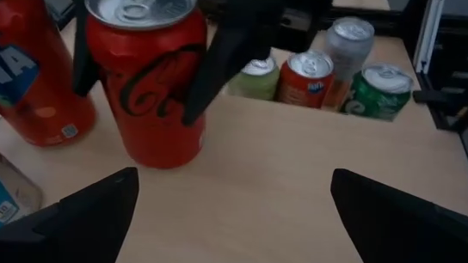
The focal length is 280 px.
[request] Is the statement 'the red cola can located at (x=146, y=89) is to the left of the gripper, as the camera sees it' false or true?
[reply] true
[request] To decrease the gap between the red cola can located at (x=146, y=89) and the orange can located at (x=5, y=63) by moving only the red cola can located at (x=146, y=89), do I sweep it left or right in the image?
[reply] left
